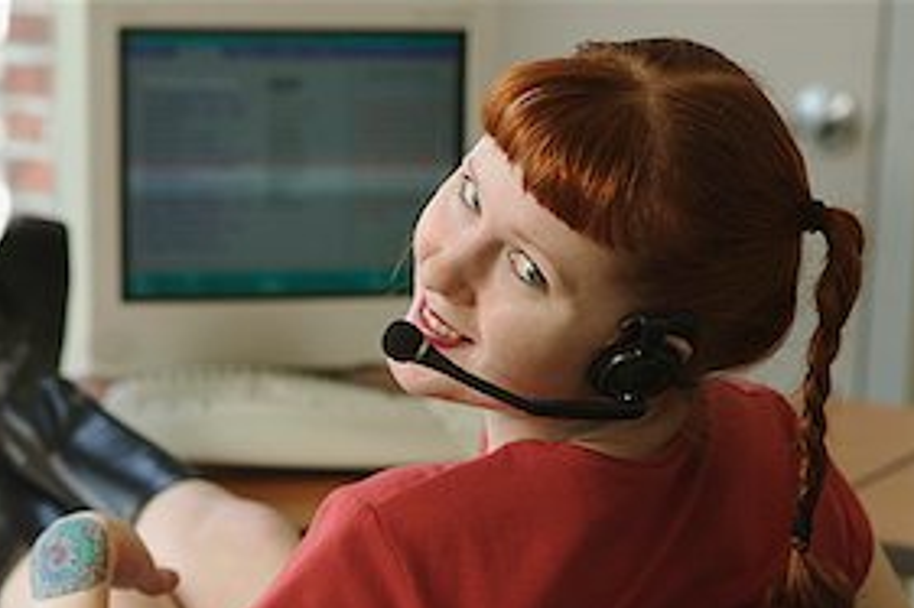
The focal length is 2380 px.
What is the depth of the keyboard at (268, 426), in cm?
229.3
